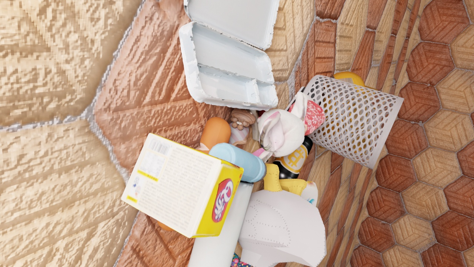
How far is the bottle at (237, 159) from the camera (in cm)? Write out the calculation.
Opposite edges: (219, 143), (262, 179)
Actual size ≈ 7.7 cm
Size in the image = sqrt((262 - 219)^2 + (179 - 143)^2) = 56 px
Focal length ≈ 340 px
Depth = focal length * actual size / size in the image = 340 * 7.7 / 56 = 46.8 cm
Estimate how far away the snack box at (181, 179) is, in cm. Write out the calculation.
Opposite edges: (132, 170), (229, 208)
Actual size ≈ 11.7 cm
Size in the image = sqrt((229 - 132)^2 + (208 - 170)^2) = 104 px
Depth = focal length * actual size / size in the image = 340 * 11.7 / 104 = 38.2 cm
